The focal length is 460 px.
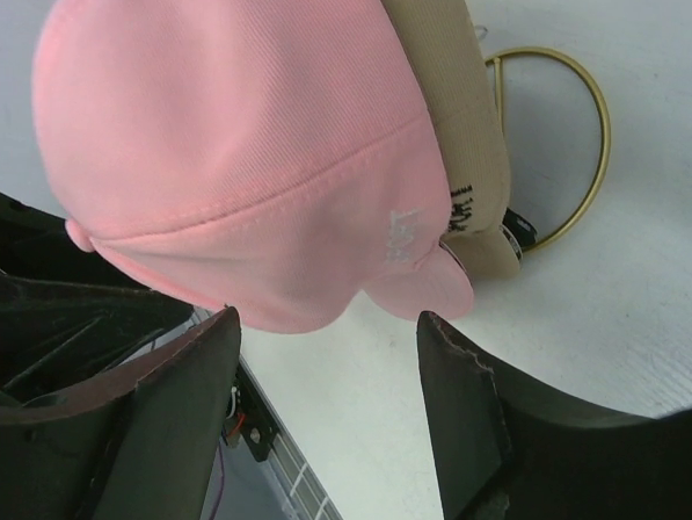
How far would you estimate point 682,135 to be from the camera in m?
0.242

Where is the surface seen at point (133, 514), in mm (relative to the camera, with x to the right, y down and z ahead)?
(-37, 44, 77)

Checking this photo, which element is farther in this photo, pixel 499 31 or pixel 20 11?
pixel 20 11

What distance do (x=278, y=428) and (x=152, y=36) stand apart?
0.514 m

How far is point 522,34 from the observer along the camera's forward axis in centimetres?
31.0

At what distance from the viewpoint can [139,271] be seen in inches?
6.30

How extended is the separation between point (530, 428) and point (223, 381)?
9.3cm

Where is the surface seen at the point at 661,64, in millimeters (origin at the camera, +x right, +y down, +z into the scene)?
(174, -108, 249)

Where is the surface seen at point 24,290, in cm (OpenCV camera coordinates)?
(-12.7, 1.2, 17.7)

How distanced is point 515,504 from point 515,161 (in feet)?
0.937

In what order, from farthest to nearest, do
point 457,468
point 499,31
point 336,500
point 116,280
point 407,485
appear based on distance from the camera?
point 336,500, point 407,485, point 499,31, point 116,280, point 457,468

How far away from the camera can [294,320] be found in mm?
187

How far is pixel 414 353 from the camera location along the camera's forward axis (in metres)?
0.389

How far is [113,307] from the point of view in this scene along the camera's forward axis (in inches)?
7.58

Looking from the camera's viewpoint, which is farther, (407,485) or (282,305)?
(407,485)

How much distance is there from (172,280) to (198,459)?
0.237ft

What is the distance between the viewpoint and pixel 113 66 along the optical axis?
12.6 cm

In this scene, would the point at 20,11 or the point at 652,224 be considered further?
the point at 20,11

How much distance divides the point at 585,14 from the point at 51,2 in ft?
1.910

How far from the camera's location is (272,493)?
575 mm

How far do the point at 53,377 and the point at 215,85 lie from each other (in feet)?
0.517

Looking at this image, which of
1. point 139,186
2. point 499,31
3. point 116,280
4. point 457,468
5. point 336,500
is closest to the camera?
point 457,468

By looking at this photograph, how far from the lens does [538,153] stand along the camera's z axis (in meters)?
0.303
